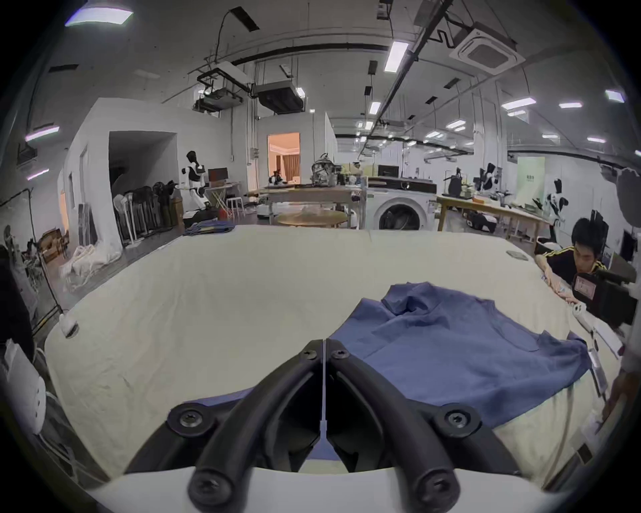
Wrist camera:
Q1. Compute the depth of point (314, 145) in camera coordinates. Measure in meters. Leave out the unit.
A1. 5.60

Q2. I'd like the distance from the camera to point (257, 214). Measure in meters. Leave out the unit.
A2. 3.89

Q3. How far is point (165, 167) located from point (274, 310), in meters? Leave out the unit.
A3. 5.55

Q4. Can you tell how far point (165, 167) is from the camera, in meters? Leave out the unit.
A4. 3.47

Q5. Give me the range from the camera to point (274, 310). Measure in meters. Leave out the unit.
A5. 0.40

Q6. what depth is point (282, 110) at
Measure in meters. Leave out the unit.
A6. 4.89

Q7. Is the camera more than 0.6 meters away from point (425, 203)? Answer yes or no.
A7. yes

